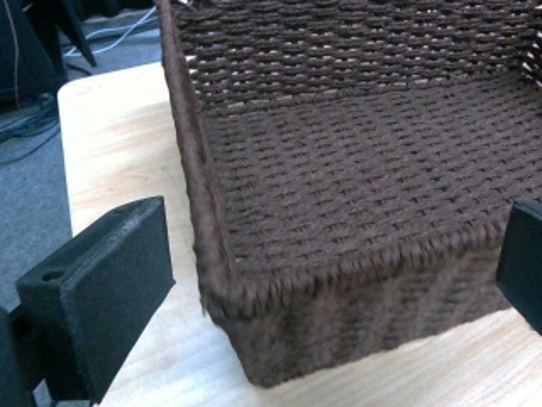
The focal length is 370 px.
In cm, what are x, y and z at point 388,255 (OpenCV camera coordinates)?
(4.5, 2.0, 13.6)

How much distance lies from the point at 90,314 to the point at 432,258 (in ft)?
0.389

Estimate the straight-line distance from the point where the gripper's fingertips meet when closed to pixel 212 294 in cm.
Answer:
4.8

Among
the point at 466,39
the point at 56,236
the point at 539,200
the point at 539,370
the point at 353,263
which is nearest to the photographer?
the point at 353,263

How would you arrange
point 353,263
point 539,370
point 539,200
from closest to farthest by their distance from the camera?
point 353,263
point 539,370
point 539,200

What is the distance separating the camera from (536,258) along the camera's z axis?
0.075m

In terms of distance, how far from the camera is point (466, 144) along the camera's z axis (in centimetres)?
32.3

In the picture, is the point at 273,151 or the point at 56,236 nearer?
the point at 273,151

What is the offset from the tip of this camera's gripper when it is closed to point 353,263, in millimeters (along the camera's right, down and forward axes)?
(12, 15, 22)

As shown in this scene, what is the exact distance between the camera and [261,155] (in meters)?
0.321

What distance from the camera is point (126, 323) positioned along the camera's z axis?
0.075 metres

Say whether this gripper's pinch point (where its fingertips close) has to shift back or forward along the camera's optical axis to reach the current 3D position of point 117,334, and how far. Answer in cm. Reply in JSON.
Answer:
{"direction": "back", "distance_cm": 4.0}

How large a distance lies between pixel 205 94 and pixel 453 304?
10.15 inches

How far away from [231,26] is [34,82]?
134.9 centimetres

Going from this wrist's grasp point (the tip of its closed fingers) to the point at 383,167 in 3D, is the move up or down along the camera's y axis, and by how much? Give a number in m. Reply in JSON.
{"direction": "up", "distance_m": 0.039}

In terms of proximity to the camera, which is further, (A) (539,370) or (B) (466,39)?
(B) (466,39)

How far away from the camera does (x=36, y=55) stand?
129.6 centimetres

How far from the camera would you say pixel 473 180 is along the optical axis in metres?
0.296

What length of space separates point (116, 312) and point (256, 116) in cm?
29.5

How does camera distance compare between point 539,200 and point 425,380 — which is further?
point 539,200

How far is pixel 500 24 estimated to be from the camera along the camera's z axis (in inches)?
14.28

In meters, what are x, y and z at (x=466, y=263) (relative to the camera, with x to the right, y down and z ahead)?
(0.082, 0.025, 0.147)

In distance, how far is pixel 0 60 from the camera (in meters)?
1.258

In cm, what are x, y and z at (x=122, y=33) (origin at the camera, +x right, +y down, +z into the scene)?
(-71.7, -83.0, 184.3)

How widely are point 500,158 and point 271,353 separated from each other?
0.892 feet

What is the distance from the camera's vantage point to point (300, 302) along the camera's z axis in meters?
0.133

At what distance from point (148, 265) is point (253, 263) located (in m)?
0.175
